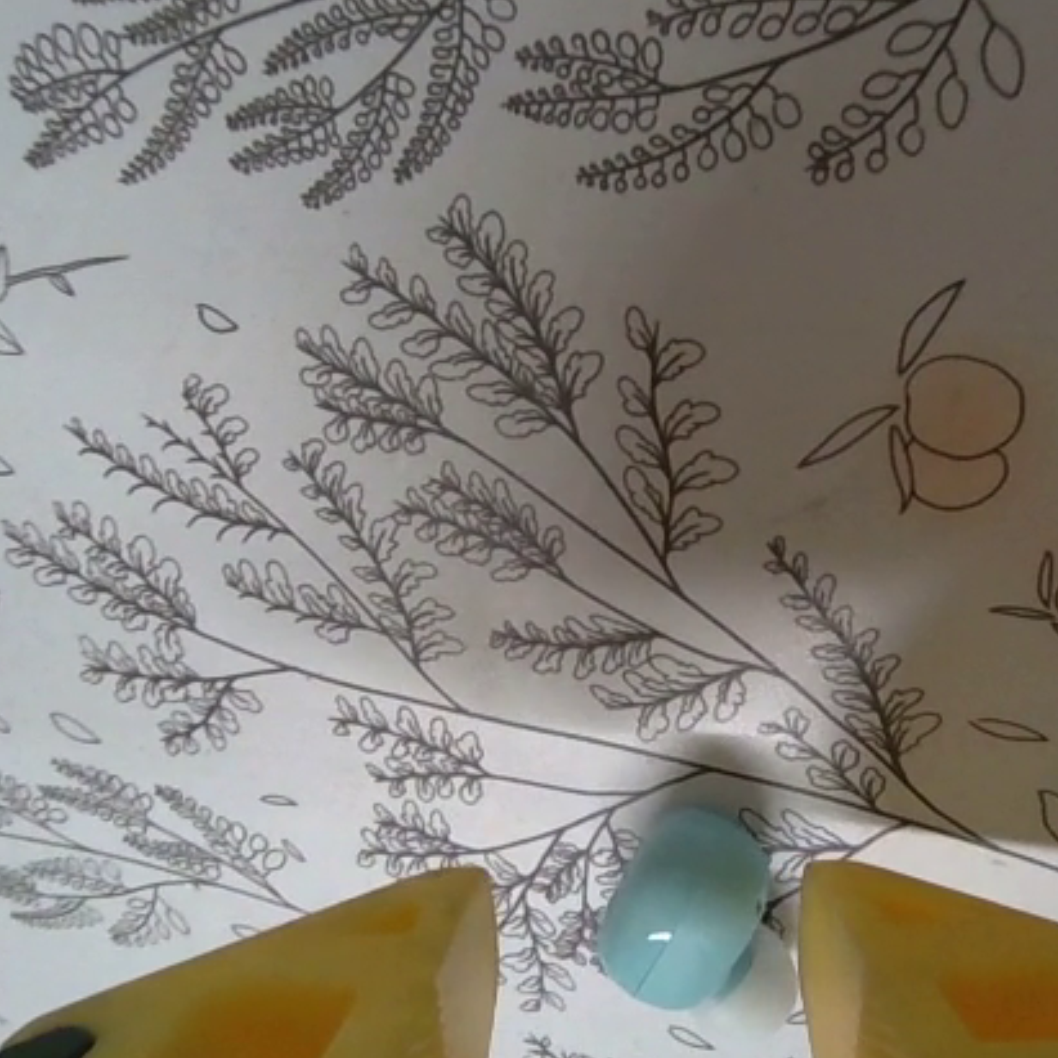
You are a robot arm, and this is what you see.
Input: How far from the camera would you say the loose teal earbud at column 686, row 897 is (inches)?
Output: about 3.9 inches
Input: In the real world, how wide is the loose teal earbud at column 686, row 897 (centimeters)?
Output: about 1.5 centimeters
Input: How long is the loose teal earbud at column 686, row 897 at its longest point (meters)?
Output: about 0.022 meters
